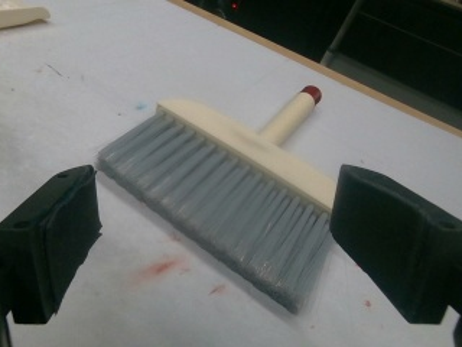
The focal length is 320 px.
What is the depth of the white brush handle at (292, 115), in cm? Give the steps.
True size ≈ 2.1 cm
Opposite edges: (284, 107), (300, 123)
Apparent size = √((300 − 284)² + (123 − 107)²) = 23 px
Distance from the camera = focal length × true size ÷ apparent size = 320 × 2.1 ÷ 23 = 29.2 cm
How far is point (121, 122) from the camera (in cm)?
24.8
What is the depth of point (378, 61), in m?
1.47
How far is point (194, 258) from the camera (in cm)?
17.6
